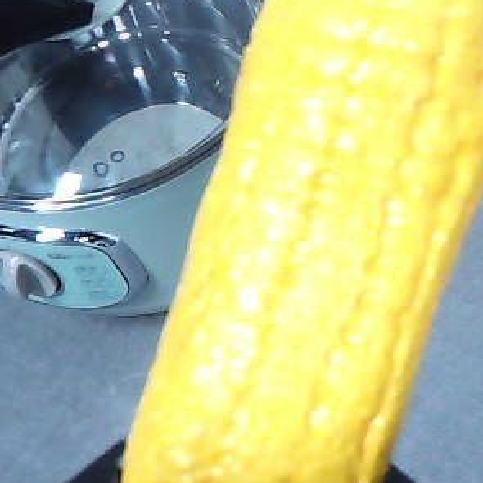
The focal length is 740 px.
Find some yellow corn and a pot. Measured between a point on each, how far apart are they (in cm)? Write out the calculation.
Yellow corn: at (351, 221), depth ≈ 9.4 cm
Pot: at (63, 261), depth ≈ 39.9 cm
Gap in the image plane ≈ 11.5 cm
Depth gap = 39.9 - 9.4 = 30.5 cm
Total distance = √(gap in the image plane² + depth gap²) = √(11.5² + 30.5²) = 32.6 cm
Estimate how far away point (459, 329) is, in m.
0.448
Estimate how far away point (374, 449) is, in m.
0.097
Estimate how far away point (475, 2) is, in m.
0.095
